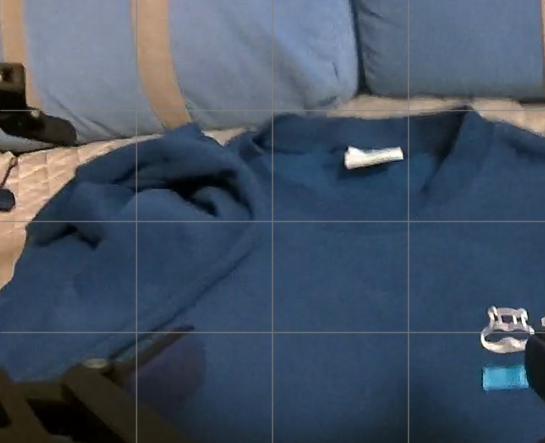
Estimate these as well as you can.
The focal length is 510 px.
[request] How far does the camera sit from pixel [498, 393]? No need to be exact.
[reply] Approximately 19 cm
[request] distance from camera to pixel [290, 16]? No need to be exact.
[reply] Approximately 44 cm
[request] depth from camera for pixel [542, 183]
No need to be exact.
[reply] Approximately 29 cm
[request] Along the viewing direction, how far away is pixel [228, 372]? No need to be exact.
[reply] Approximately 24 cm
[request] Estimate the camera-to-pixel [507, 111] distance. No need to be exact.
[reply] Approximately 39 cm
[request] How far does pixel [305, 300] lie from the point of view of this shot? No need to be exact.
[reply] Approximately 27 cm
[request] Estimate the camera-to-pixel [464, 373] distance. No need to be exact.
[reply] Approximately 21 cm
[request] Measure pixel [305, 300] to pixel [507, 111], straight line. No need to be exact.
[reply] Approximately 26 cm
